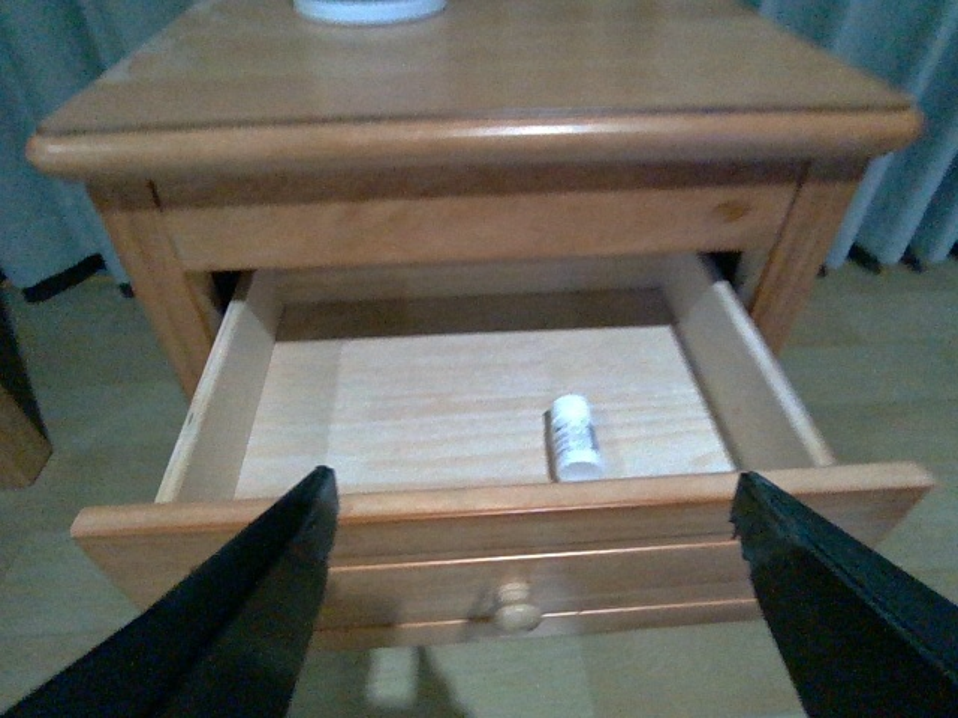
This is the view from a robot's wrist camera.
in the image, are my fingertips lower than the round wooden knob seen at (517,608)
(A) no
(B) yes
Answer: A
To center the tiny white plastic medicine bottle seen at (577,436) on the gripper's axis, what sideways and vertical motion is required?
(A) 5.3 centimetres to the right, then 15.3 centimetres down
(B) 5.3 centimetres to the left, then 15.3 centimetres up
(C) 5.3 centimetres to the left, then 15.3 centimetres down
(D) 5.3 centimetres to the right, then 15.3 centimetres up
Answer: A
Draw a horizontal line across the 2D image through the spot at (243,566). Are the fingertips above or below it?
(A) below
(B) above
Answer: B
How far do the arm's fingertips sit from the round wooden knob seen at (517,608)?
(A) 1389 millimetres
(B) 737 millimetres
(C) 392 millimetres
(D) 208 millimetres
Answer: D
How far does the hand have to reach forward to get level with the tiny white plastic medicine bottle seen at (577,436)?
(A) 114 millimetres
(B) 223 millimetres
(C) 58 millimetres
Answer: B
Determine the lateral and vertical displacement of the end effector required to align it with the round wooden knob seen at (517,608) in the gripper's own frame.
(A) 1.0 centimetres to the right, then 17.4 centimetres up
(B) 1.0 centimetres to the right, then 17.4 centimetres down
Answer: B
